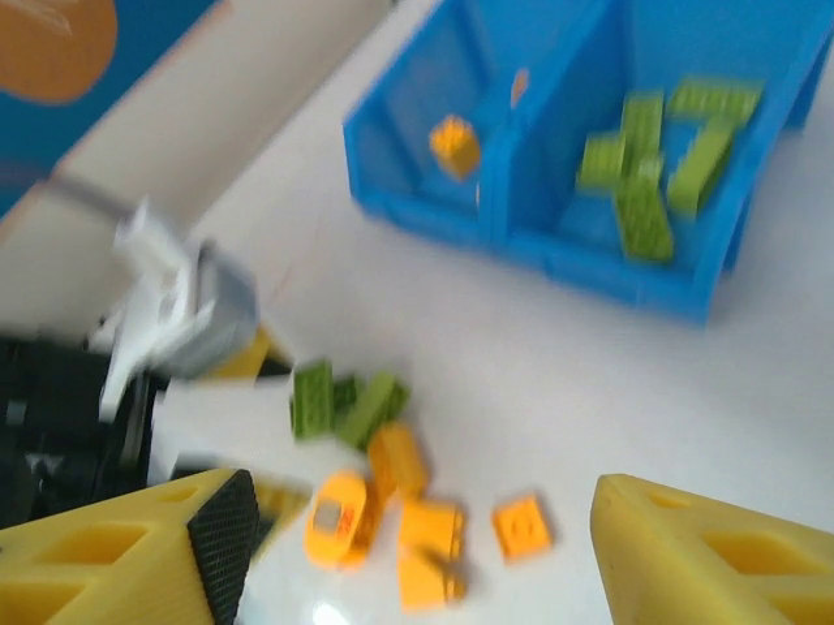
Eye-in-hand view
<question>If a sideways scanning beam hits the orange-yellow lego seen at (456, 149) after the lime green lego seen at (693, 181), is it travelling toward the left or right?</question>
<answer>left</answer>
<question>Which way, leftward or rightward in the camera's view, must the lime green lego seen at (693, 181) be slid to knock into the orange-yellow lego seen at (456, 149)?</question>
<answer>leftward</answer>
